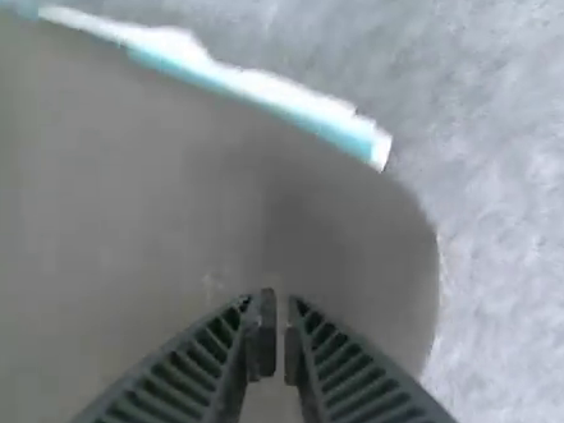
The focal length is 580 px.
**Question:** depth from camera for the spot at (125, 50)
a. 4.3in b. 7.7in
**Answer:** b

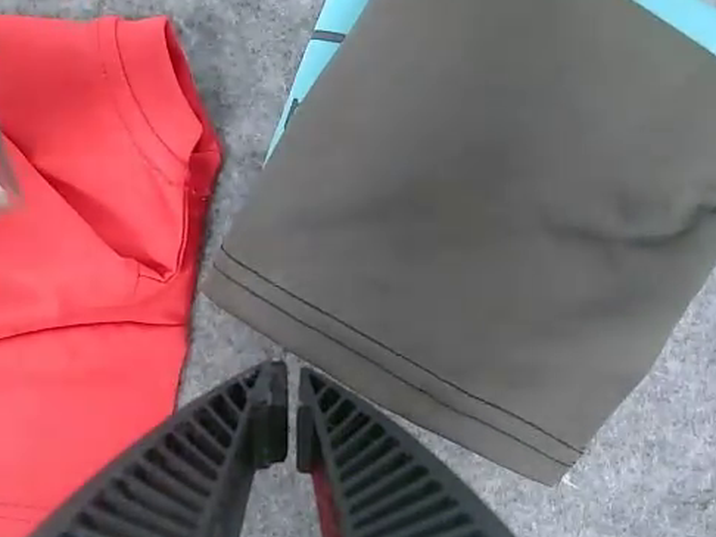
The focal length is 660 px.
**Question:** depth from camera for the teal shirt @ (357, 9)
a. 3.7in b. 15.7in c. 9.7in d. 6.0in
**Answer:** c

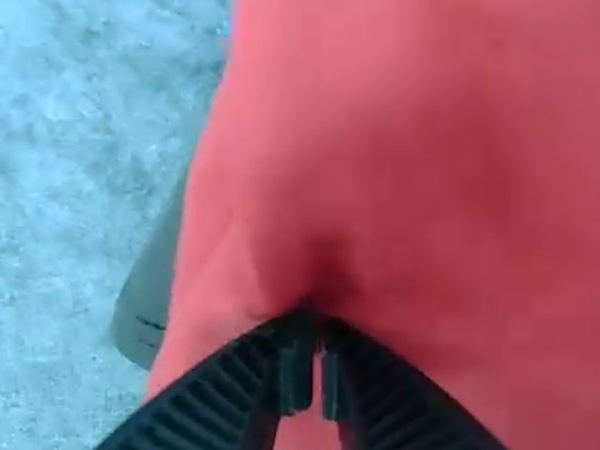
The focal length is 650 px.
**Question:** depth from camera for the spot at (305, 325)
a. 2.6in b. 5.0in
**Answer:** b

